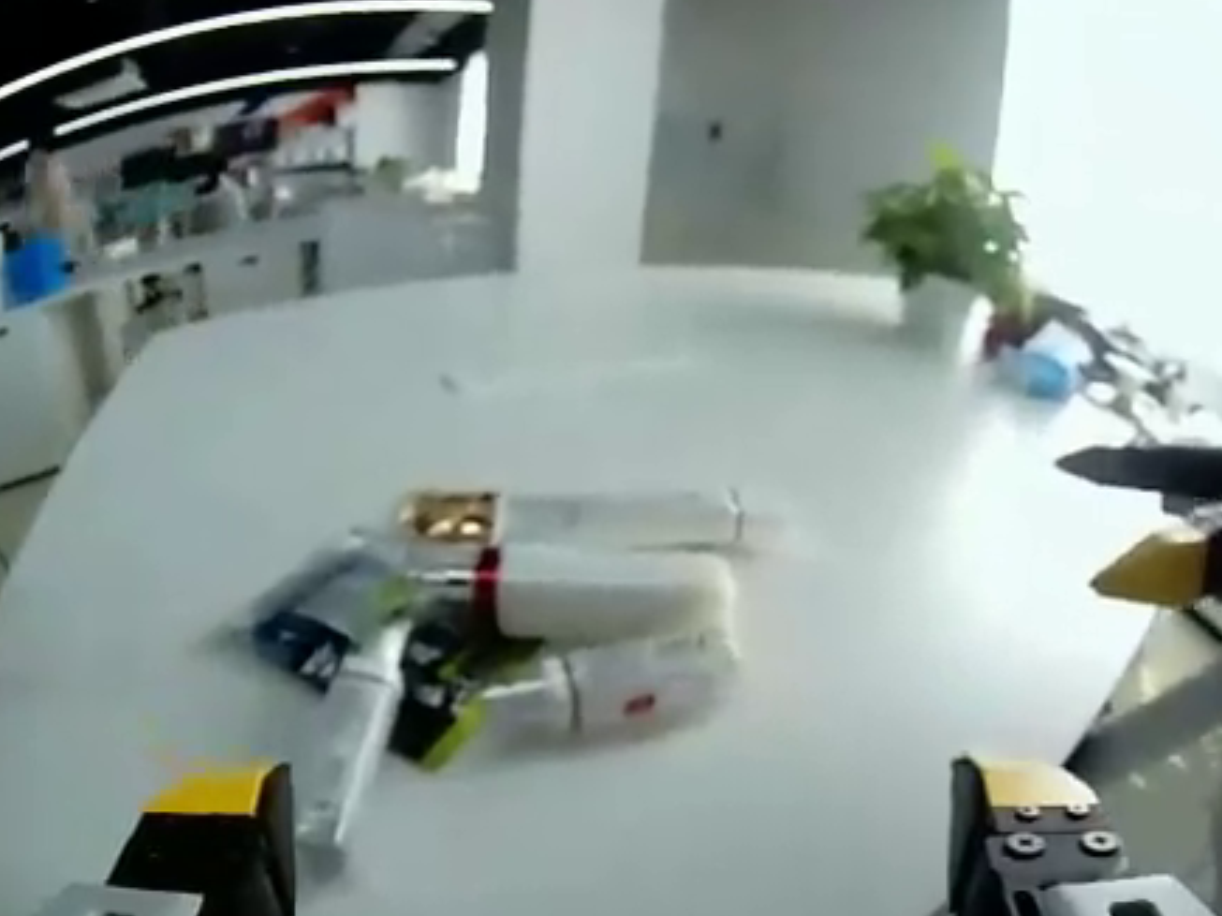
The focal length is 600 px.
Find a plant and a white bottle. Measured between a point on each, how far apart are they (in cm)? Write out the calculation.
Plant: pixel (950, 229), depth ≈ 80.4 cm
White bottle: pixel (650, 681), depth ≈ 25.6 cm
Difference in the image plane ≈ 80.5 cm
Depth difference = 80.4 − 25.6 = 54.8 cm
Total distance = √(difference in the image plane² + depth difference²) = √(80.5² + 54.8²) = 97.4 cm
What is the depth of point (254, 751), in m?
0.23
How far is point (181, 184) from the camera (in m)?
3.35
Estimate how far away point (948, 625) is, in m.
0.33
